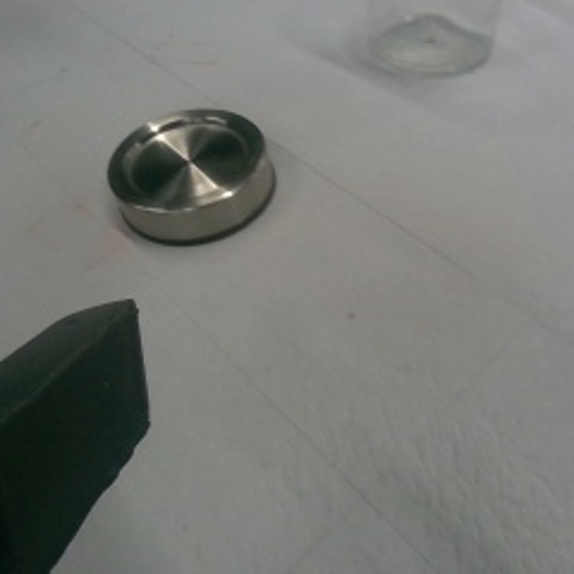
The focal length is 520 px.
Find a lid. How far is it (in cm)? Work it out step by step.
Pixel: (194, 175)
Endpoints: (119, 201), (267, 152)
Size in the image = √((267 − 119)² + (201 − 152)²) = 156 px
Real size ≈ 6.6 cm
Distance = focal length × real size ÷ size in the image = 520 × 6.6 ÷ 156 = 22.0 cm
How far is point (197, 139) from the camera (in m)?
0.243
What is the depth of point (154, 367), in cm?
19.2
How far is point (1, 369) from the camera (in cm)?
6.7
